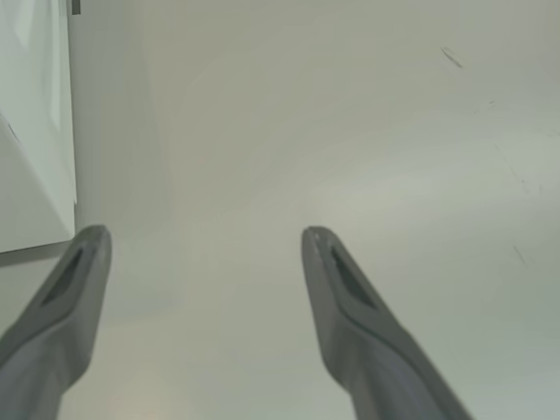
Depth comparison of the spot at <193, 288> and the spot at <349, 4>: the farther is the spot at <349, 4>.
The distance from the spot at <195, 347> to the spot at <353, 5> is 50.1 cm.
Seen from the camera, the spot at <432, 163> lies at a depth of 54.0 cm.
The spot at <323, 396> is at a depth of 39.2 cm.
